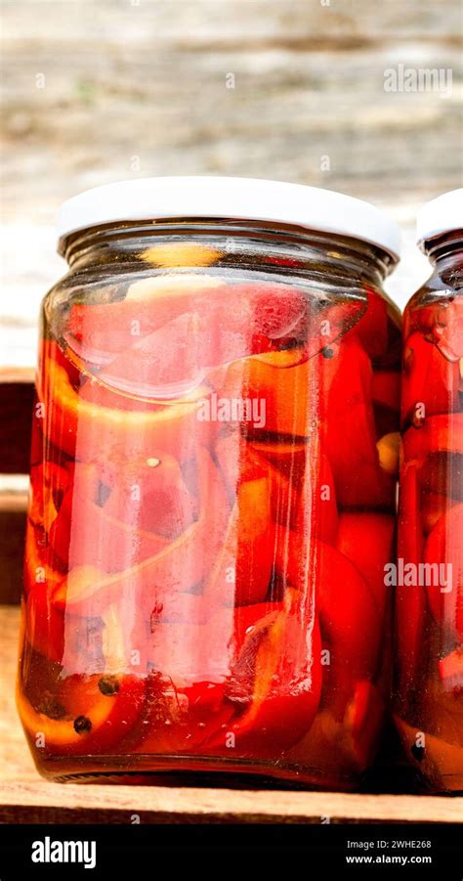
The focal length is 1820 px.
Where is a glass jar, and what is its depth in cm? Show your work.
Pixel: (213, 486)
Opposite edges: (193, 770), (232, 183)
Apparent size = √((232 − 193)² + (770 − 183)²) = 588 px
Actual size ≈ 14.3 cm
Distance from the camera = focal length × actual size / apparent size = 1820 × 14.3 / 588 = 44.3 cm
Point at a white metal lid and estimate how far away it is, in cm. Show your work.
Pixel: (230, 205)
Opposite edges: (68, 199), (397, 226)
Apparent size = √((397 − 68)² + (226 − 199)²) = 330 px
Actual size ≈ 8.2 cm
Distance from the camera = focal length × actual size / apparent size = 1820 × 8.2 / 330 = 45.2 cm
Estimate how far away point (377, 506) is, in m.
0.461
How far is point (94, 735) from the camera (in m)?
0.433
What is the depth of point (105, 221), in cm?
46.2
